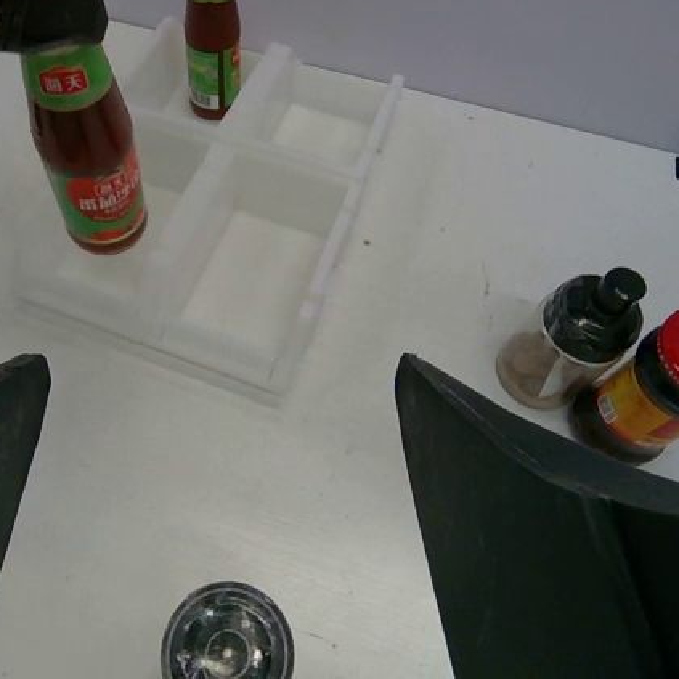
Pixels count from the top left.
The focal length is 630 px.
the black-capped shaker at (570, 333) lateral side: right
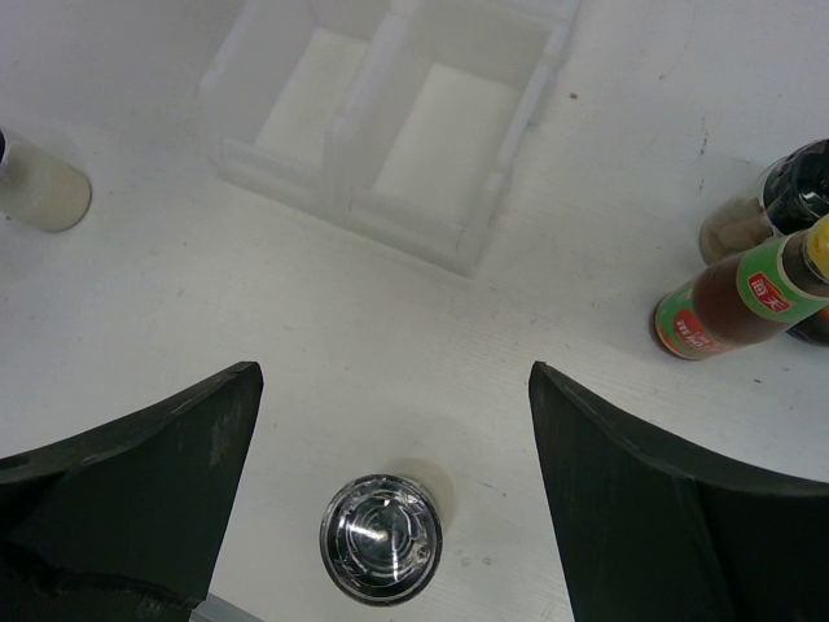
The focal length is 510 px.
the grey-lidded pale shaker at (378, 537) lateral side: left
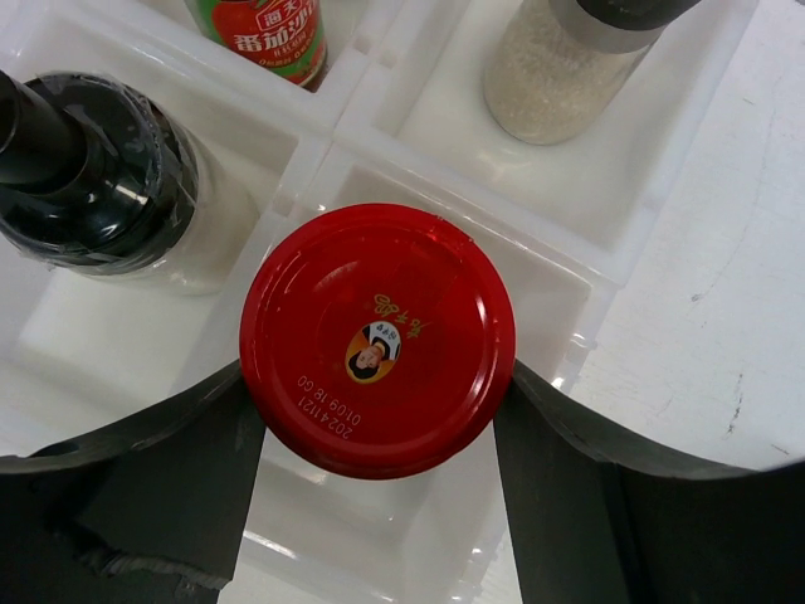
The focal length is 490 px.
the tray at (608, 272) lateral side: right
